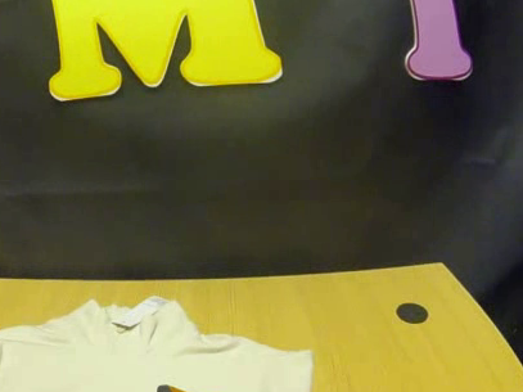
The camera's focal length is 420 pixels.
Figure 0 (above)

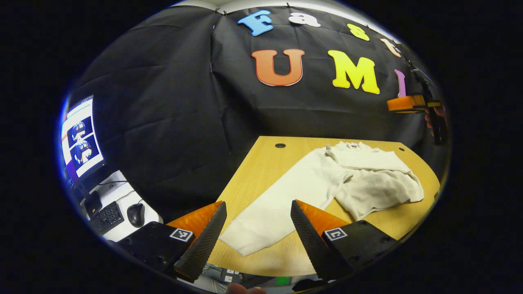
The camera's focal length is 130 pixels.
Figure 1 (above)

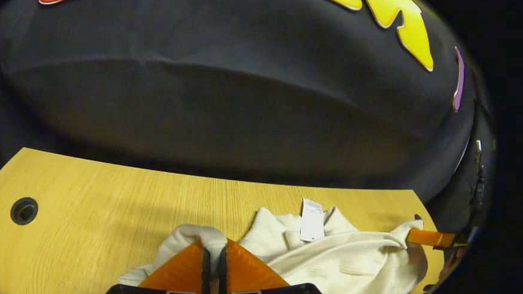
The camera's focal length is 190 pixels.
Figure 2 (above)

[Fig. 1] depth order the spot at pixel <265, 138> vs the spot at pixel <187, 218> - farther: The spot at pixel <265, 138>
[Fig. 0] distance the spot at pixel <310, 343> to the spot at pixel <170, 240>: 31 cm
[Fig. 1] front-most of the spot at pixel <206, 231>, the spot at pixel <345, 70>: The spot at pixel <206, 231>
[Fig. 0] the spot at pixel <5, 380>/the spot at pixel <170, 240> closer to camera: The spot at pixel <5, 380>
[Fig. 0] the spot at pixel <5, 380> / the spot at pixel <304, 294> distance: 47 cm
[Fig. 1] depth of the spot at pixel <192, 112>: 62 cm
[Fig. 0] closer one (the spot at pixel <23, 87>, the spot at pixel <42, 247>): The spot at pixel <23, 87>
